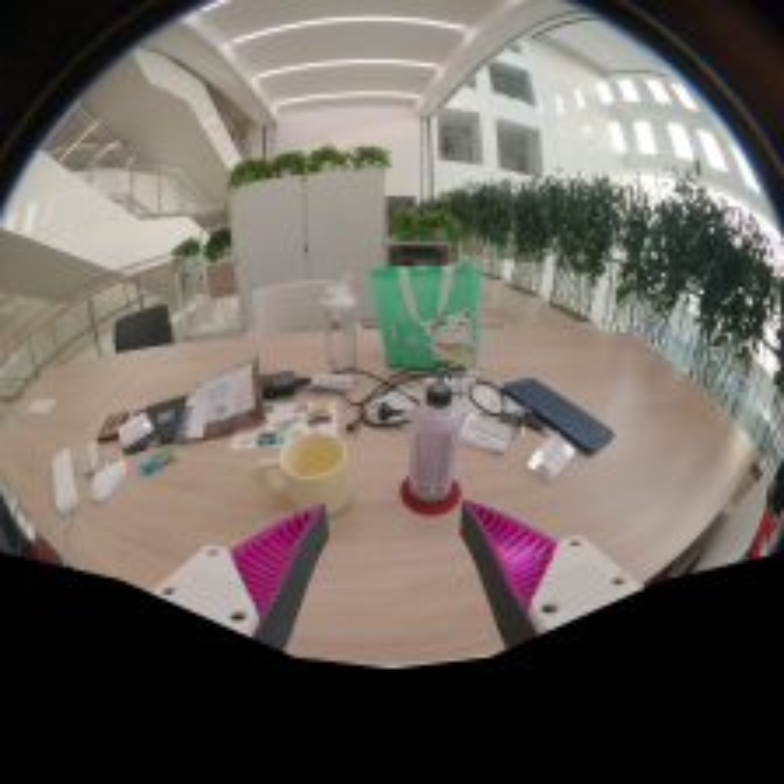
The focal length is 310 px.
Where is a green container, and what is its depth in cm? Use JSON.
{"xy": [428, 316], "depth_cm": 72.1}
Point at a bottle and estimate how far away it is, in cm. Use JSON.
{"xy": [435, 425], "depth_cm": 36.3}
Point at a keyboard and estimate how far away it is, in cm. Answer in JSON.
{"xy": [568, 421], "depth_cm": 57.2}
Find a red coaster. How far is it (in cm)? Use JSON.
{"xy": [421, 509], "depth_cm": 41.1}
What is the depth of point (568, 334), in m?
1.120
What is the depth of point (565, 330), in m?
1.161
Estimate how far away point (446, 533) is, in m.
0.375
